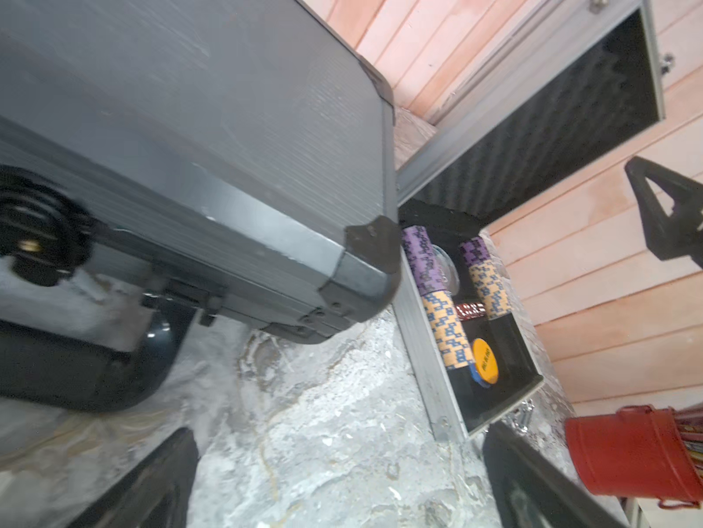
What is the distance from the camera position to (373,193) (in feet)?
0.56

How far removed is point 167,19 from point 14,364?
14.5 cm

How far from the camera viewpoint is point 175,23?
12.6 centimetres

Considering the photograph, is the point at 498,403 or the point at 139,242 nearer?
the point at 139,242

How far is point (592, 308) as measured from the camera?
0.51 meters

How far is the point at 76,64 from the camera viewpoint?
9.2 centimetres

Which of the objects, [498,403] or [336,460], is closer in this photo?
[336,460]

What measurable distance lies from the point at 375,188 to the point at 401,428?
0.18 m

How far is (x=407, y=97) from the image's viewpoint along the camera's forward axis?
0.57m

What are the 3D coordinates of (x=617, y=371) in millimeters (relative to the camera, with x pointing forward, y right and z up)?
(494, 434, -164)

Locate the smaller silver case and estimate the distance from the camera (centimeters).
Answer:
[425,357], 27.1 centimeters

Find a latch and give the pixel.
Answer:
(35, 227)

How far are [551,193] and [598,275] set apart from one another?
151 mm

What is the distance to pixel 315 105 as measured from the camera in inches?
6.57

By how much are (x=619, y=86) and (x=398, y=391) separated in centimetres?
29.7

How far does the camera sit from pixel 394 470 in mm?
222

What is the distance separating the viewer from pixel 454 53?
531 mm

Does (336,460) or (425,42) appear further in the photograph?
(425,42)

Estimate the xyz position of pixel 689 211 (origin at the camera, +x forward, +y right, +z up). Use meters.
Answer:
(0.267, 0.291, 0.042)
